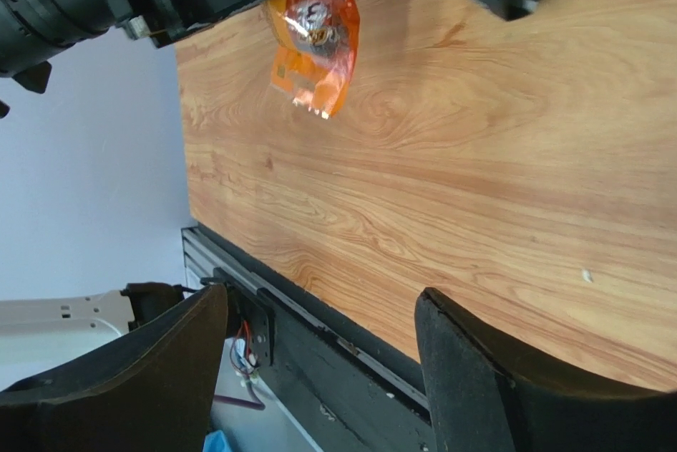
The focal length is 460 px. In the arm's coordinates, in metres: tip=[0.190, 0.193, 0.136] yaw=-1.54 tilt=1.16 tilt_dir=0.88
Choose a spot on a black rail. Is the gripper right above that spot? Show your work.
Black rail: pixel (341, 361)
Spot straight below the gripper: (558, 244)
Offset right in the picture ≈ -0.189 m
Offset up in the picture ≈ -0.144 m
Picture right, in the arm's axes = (cos(yaw), sin(yaw)) = (cos(-1.54), sin(-1.54)) = (0.031, -1.000)
Picture up, in the arm's axes = (-sin(yaw), cos(yaw)) = (1.000, 0.031)
Move = offset right · picture right + offset up · picture up = -0.189 · (0.031, -1.000) + (-0.144) · (1.000, 0.031) = (-0.150, 0.185) m
Goal = tip + move = (0.190, 0.193) + (-0.150, 0.185) = (0.040, 0.378) m
Distance to move = √((-0.150)² + 0.185²) = 0.238 m
Lined up (within 0.02 m)? 0.238 ≥ 0.02, so no
